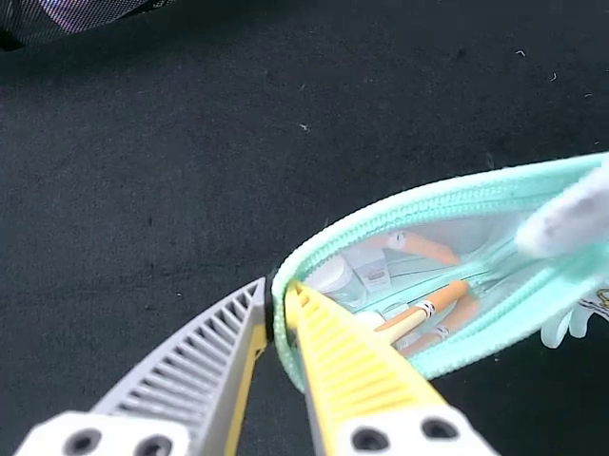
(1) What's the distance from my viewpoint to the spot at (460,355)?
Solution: about 138 mm
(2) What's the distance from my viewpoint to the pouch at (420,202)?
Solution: about 135 mm
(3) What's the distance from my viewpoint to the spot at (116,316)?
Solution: about 315 mm
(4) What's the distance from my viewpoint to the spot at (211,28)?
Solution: about 351 mm
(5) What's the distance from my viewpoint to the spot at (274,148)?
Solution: about 323 mm
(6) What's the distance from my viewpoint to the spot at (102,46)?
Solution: about 362 mm
